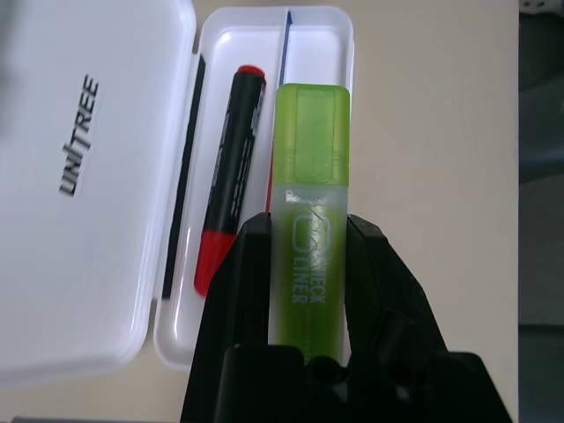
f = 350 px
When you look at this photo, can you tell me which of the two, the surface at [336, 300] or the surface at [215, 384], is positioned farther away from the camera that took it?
The surface at [336, 300].
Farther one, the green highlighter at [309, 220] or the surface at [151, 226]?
The surface at [151, 226].
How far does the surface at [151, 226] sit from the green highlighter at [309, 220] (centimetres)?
~9.7 centimeters.
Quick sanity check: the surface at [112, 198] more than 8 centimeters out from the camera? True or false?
True.
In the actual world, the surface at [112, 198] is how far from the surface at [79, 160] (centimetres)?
~2.1 centimeters.
